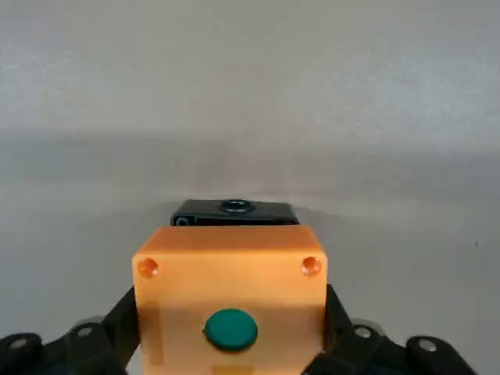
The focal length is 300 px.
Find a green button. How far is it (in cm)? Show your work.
Position in the image: (230, 330)
Opposite edges: (214, 313), (249, 347)
Apparent size = √((249 − 214)² + (347 − 313)²) = 49 px
True size ≈ 2.0 cm
Distance from the camera = focal length × true size ÷ apparent size = 300 × 2.0 ÷ 49 = 12.2 cm
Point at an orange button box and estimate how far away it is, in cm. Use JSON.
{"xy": [230, 273], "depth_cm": 11.6}
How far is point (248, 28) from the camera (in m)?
0.17
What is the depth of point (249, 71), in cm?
17.7
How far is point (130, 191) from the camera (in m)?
0.19
